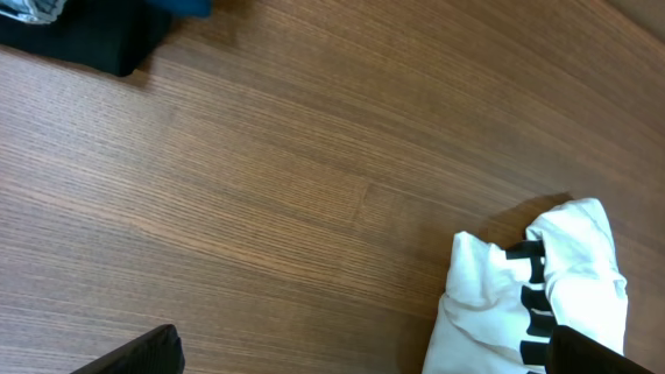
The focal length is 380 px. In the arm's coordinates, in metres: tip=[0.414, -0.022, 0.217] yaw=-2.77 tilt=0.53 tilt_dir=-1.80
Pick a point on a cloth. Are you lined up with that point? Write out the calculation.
Cloth: pixel (542, 284)
Where the gripper would land: (278, 243)
Offset right in the picture ≈ 0.231 m
Offset up in the picture ≈ -0.040 m
Picture right, in the arm's axes = (cos(yaw), sin(yaw)) = (cos(-2.77), sin(-2.77)) = (-0.932, -0.363)
Picture up, in the arm's axes = (-sin(yaw), cos(yaw)) = (0.363, -0.932)
Move = offset right × picture right + offset up × picture up = 0.231 × (-0.932, -0.363) + (-0.040) × (0.363, -0.932) = (-0.230, -0.047) m
Goal = tip + move = (0.414, -0.022) + (-0.230, -0.047) = (0.184, -0.069) m
Length of the move = √((-0.230)² + (-0.047)²) = 0.235 m
Lined up (within 0.02 m)? 0.235 ≥ 0.02, so no
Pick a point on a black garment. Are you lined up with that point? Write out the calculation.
Black garment: pixel (106, 33)
Where the gripper would land: (278, 243)
Offset right in the picture ≈ -0.113 m
Offset up in the picture ≈ 0.145 m
Picture right, in the arm's axes = (cos(yaw), sin(yaw)) = (cos(-2.77), sin(-2.77)) = (-0.932, -0.363)
Picture up, in the arm's axes = (-sin(yaw), cos(yaw)) = (0.363, -0.932)
Move = offset right × picture right + offset up × picture up = -0.113 × (-0.932, -0.363) + 0.145 × (0.363, -0.932) = (0.158, -0.094) m
Goal = tip + move = (0.414, -0.022) + (0.158, -0.094) = (0.572, -0.116) m
Length of the move = √(0.158² + (-0.094)²) = 0.184 m
Lined up (within 0.02 m)? 0.184 ≥ 0.02, so no
